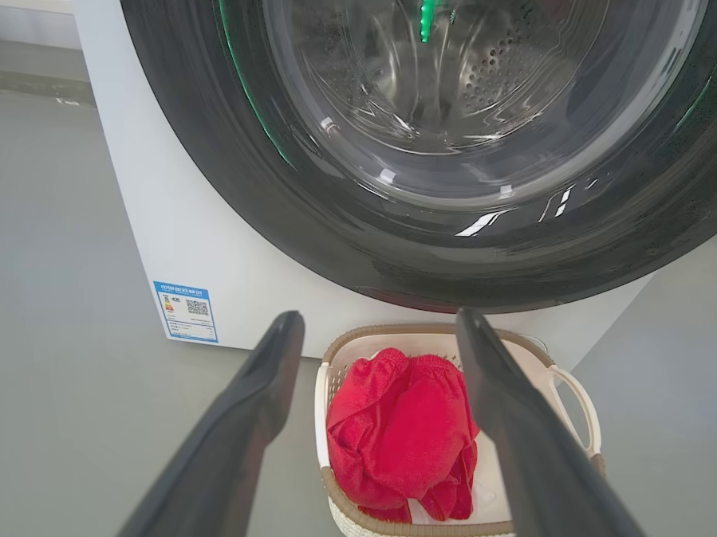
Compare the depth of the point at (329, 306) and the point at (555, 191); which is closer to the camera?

The point at (555, 191).

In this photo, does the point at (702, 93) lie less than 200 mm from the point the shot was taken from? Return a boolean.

False

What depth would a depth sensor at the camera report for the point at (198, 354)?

602 mm.

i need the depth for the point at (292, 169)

359 mm.

